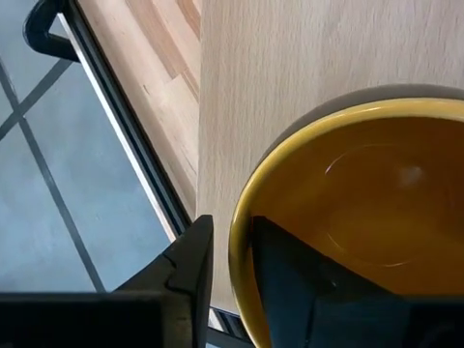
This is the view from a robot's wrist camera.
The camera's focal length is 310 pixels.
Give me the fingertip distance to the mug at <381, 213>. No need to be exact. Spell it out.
Eight centimetres.
